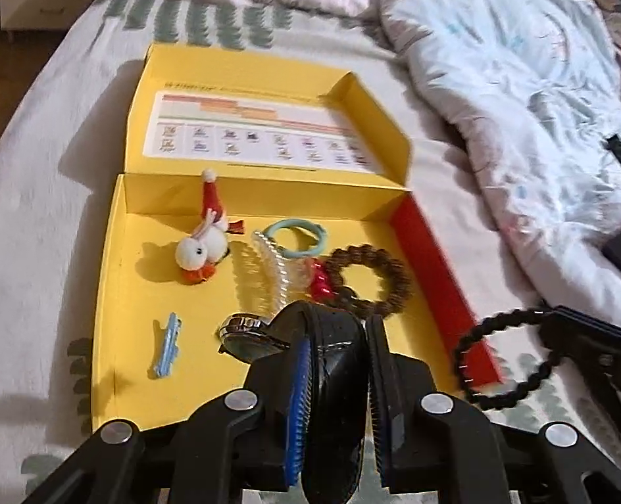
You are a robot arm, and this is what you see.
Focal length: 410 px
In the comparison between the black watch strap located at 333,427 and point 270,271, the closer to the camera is the black watch strap located at 333,427.
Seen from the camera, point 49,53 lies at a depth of 1.152 m.
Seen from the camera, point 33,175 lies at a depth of 0.383 m.
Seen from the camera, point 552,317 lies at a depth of 0.165 m.
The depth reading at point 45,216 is 0.356 m.
